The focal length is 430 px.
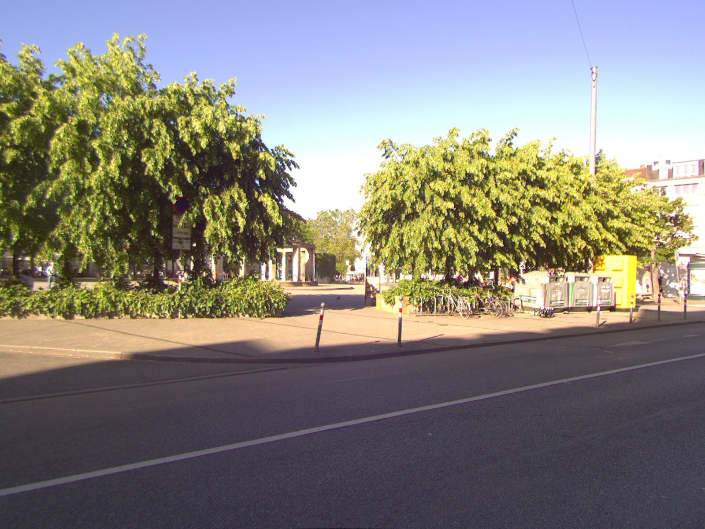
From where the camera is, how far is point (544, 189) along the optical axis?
59.0 feet

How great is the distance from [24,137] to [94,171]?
2.18m

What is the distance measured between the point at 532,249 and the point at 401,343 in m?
11.6

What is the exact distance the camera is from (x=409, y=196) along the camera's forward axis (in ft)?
52.3

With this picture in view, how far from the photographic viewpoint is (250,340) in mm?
9396

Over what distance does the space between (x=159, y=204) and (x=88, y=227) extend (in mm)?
2054

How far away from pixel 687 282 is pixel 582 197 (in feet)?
63.0

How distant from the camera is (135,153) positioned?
12660 millimetres

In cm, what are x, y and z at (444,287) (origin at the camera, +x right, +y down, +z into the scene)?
(344, 82, 1638)

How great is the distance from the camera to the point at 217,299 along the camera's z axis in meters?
13.7

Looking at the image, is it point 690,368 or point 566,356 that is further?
point 566,356

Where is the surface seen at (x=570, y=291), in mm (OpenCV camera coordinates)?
(8885, 1062, 17933)

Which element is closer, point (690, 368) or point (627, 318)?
point (690, 368)

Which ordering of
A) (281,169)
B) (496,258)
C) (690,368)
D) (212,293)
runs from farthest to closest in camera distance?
(496,258) → (281,169) → (212,293) → (690,368)

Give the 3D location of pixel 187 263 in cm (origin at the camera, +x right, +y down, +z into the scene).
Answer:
(-583, -2, 1515)

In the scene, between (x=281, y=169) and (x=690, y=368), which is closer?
(x=690, y=368)

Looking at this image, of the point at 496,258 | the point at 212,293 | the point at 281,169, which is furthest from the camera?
the point at 496,258

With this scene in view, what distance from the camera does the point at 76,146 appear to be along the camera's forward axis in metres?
11.6

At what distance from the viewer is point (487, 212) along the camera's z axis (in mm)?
16216

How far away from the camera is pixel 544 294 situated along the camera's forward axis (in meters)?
17.2

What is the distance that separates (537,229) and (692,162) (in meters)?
70.1

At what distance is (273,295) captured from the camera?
14.1m

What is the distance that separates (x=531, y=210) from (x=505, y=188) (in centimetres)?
188
